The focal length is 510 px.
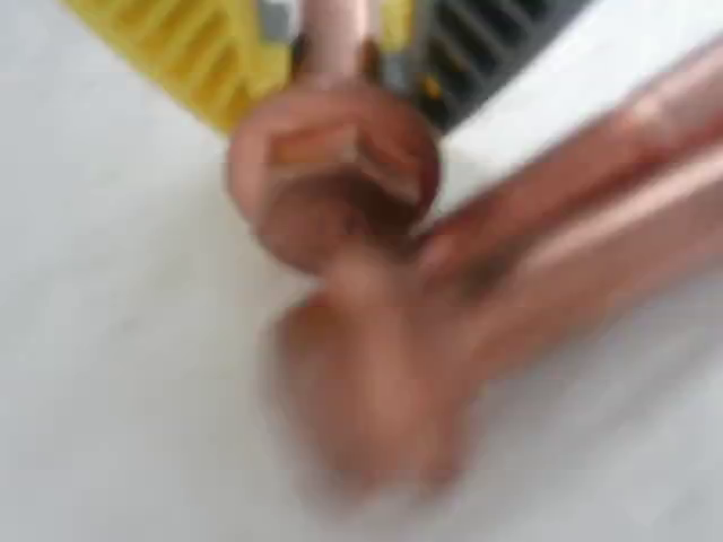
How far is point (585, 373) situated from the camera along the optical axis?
0.14m

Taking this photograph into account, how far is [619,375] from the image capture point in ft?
0.47

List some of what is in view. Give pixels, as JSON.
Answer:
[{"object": "copper bolt", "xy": [334, 169]}]

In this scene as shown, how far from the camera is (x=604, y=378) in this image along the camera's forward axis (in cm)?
14.4
